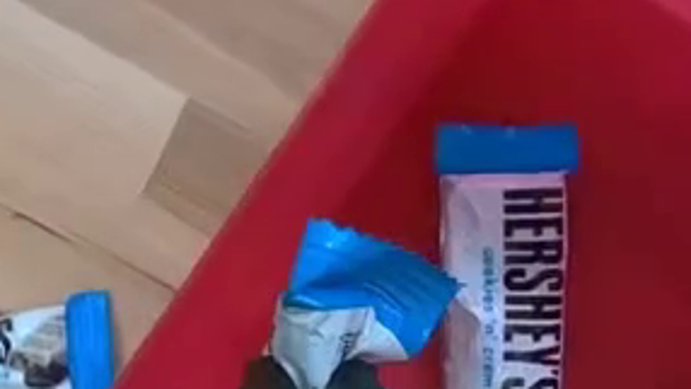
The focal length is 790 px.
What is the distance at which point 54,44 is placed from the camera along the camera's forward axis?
8.78 inches

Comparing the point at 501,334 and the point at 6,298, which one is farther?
the point at 6,298

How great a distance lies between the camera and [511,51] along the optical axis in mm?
200

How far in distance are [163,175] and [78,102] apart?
3.3 cm

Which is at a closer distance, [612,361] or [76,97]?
[612,361]

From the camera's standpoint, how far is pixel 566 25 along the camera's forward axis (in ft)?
0.648

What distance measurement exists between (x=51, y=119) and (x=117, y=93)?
0.023 metres

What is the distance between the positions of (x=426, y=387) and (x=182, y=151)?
9.2cm

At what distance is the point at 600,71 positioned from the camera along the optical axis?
19.7cm

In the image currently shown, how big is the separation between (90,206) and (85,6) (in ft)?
0.188

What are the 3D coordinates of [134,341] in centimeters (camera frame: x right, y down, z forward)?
(-6.4, 4.4, 22.9)

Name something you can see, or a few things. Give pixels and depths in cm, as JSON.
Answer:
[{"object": "blue packet", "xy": [339, 298], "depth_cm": 10.6}]

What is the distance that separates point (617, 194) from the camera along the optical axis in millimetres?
199

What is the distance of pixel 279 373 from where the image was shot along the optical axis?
99mm

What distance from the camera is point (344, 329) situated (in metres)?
0.104

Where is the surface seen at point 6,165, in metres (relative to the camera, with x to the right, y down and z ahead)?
(-0.104, -0.009, 0.230)

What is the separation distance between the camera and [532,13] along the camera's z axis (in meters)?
0.199
